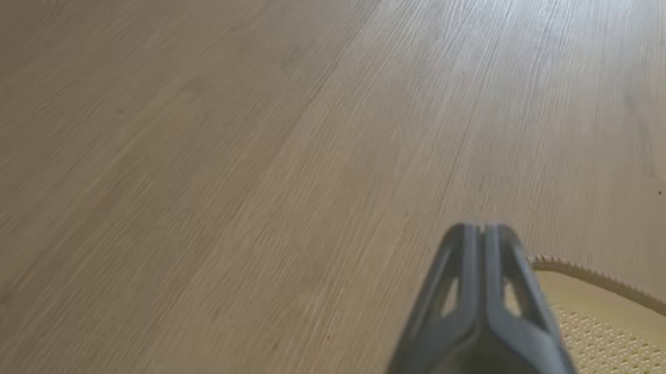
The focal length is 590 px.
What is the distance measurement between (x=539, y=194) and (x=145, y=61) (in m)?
0.48

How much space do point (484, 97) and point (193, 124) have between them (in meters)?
0.38

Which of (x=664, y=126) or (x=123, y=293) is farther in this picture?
(x=664, y=126)

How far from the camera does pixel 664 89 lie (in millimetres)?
927

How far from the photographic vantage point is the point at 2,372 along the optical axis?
50.7 centimetres

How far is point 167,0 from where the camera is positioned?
78.5 centimetres

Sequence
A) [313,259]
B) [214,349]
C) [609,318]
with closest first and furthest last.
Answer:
[609,318]
[214,349]
[313,259]

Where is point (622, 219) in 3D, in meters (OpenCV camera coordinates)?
(0.378, 0.045, 0.721)

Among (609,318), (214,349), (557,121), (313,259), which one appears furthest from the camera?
(557,121)

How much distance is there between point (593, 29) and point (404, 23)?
1.264 ft

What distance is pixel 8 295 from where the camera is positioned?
0.54m

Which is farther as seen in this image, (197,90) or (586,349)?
(197,90)

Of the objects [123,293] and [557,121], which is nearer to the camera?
[123,293]

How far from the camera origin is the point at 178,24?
2.501 ft

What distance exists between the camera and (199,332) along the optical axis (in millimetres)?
546

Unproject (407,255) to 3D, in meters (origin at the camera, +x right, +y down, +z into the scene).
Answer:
(0.077, 0.073, 0.627)

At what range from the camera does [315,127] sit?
0.71 meters

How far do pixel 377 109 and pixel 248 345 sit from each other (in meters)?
0.33

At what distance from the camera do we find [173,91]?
700 mm

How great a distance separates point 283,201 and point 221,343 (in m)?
0.16

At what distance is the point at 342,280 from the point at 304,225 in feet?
0.23

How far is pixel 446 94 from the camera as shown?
2.594 feet

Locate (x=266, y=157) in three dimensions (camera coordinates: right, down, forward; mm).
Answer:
(-69, -32, 670)
